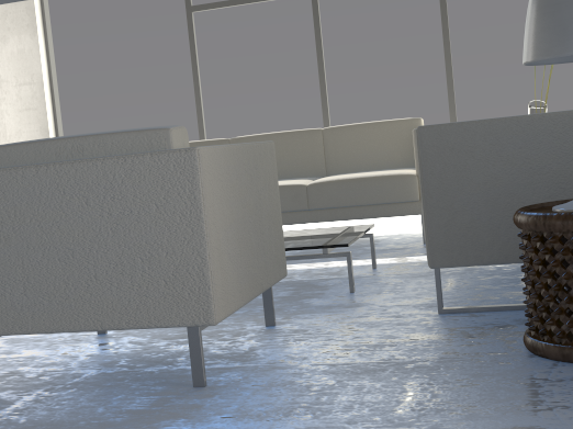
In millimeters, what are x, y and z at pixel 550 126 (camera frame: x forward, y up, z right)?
(2921, 256, 768)

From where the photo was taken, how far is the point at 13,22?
799 cm

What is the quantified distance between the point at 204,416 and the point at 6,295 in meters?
0.69

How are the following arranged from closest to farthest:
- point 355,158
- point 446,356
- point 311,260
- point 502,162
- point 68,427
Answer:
point 68,427
point 446,356
point 502,162
point 311,260
point 355,158

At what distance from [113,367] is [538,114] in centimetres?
144

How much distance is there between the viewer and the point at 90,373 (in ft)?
8.78

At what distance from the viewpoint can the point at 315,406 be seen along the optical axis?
2146 mm

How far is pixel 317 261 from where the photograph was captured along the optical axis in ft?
15.5

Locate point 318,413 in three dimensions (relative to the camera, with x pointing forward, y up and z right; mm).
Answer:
(2091, -425, 68)

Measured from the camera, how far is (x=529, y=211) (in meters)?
2.43

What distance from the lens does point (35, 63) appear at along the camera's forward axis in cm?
798

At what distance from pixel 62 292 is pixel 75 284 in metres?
0.04

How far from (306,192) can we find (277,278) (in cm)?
218

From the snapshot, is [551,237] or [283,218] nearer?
[551,237]

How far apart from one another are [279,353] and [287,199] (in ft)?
8.17

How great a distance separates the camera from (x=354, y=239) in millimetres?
3761

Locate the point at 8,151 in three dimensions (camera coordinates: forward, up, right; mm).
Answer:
(2517, 165, -733)

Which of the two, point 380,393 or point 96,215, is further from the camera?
point 96,215

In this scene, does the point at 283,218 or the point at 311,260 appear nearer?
the point at 311,260

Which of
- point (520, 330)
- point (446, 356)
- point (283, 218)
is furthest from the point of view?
point (283, 218)

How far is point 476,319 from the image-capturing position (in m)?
2.95

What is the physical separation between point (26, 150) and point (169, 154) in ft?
1.39

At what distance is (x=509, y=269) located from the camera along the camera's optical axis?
3.91 metres
